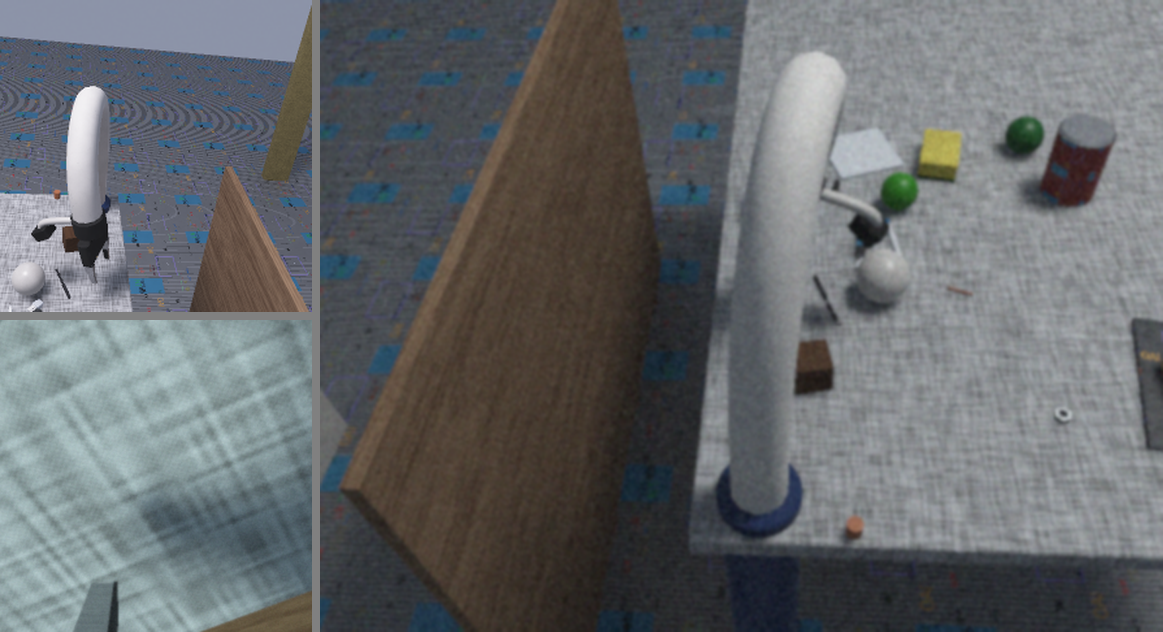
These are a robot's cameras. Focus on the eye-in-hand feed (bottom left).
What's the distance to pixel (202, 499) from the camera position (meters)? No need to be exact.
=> 0.18
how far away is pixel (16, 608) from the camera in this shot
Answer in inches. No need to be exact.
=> 8
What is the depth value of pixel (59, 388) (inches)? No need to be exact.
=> 6
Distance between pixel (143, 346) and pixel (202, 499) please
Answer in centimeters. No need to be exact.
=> 5
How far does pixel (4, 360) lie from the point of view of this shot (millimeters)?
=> 144
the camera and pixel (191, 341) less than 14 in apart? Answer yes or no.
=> Yes.
